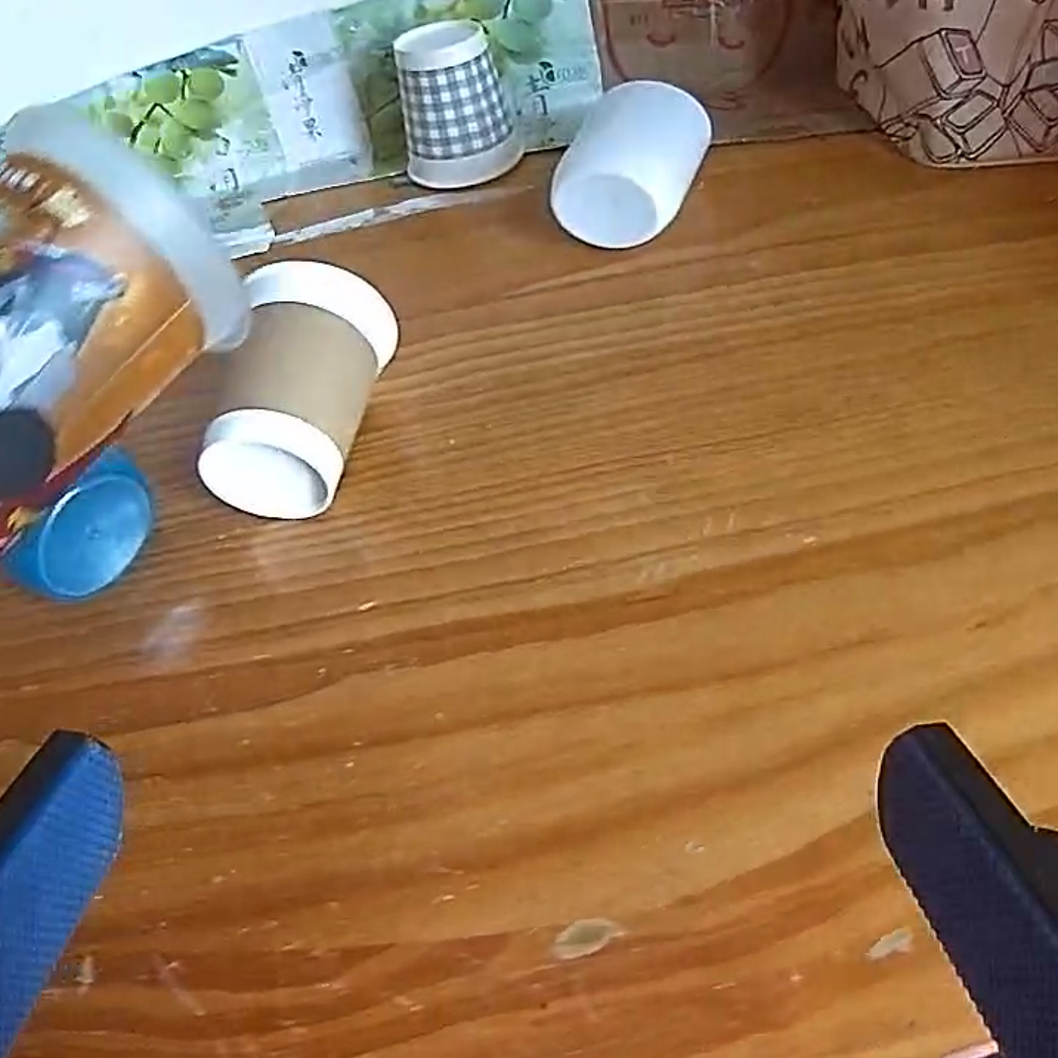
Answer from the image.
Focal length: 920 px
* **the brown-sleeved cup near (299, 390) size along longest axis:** 0.101 m.
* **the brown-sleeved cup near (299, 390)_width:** 0.055 m.
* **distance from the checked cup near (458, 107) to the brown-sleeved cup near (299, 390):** 0.238 m.
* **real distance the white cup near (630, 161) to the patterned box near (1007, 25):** 0.223 m.
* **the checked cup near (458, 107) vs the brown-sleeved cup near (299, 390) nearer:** The brown-sleeved cup.
